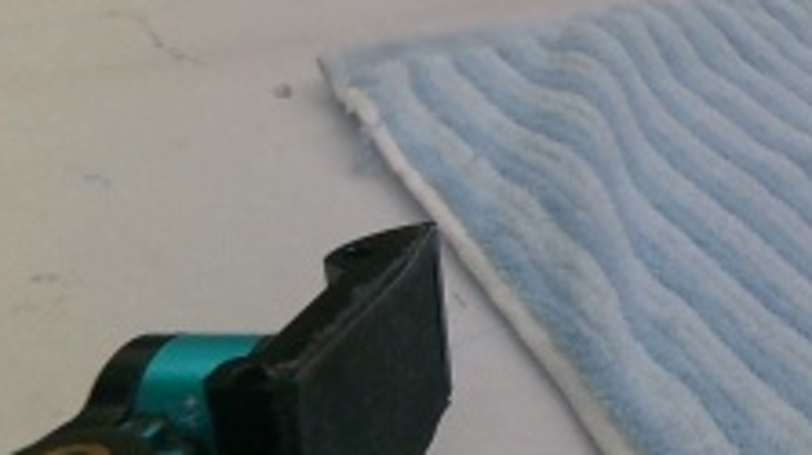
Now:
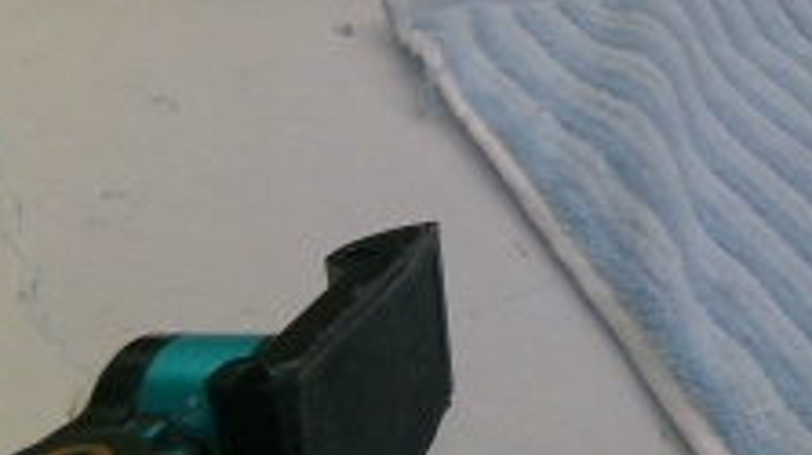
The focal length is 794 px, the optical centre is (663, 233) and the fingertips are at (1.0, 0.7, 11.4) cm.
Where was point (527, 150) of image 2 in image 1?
[463, 200]
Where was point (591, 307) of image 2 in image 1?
[529, 353]
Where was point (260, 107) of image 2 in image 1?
[195, 176]
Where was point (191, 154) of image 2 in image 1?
[124, 230]
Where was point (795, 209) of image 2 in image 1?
[736, 237]
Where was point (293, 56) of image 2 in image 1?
[229, 122]
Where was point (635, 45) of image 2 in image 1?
[571, 85]
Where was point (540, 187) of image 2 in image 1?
[477, 236]
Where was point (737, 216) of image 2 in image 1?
[677, 249]
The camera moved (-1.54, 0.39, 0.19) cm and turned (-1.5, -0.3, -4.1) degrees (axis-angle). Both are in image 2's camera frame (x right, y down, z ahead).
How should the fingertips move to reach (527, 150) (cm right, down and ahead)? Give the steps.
Same point in image 1: (463, 200)
Lens distortion: small
With the camera's turn undone = (463, 200) rotated by (1.5, 0.3, 4.1) degrees = (471, 165)
Parallax in x = 471 − 527 = -56 px
Pixels from centre = 471 − 663 = -192 px
Depth = (focal length × move right − pixels from centre × move ahead) ÷ parallax = (794 × (-1.54) − (-192) × 0.19) ÷ (-56) = (-1222.76 − (-36.48)) ÷ (-56) = -1186.28 ÷ (-56) = 21.2 cm
Right of the camera = (x − centre x) × depth ÷ focal length = (527 − 663) × 21.2 ÷ 794 = -3.6 cm
Down from the camera = (y − centre y) × depth ÷ focal length = (150 − 233) × 21.2 ÷ 794 = -2.2 cm
Offset = (right, down, depth) − fingertips = (-3.6, -2.2, 21.2) − (1.0, 0.7, 11.4) = (-4.6, -2.9, 9.8) cm
Is that point where the fingertips would close? no
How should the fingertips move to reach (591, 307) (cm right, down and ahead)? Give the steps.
Same point in image 1: (529, 353)
Lens distortion: small
With the camera's turn undone = (529, 353) rotated by (1.5, 0.3, 4.1) degrees = (526, 322)
Parallax in x = 526 − 591 = -65 px
Pixels from centre = 526 − 663 = -137 px
Depth = (focal length × move right − pixels from centre × move ahead) ÷ parallax = (794 × (-1.54) − (-137) × 0.19) ÷ (-65) = (-1222.76 − (-26.03)) ÷ (-65) = -1196.73 ÷ (-65) = 18.4 cm
Right of the camera = (x − centre x) × depth ÷ focal length = (591 − 663) × 18.4 ÷ 794 = -1.7 cm
Down from the camera = (y − centre y) × depth ÷ focal length = (307 − 233) × 18.4 ÷ 794 = 1.7 cm
Offset = (right, down, depth) − fingertips = (-1.7, 1.7, 18.4) − (1.0, 0.7, 11.4) = (-2.7, 1.0, 7.0) cm
Is that point where the fingertips would close? no
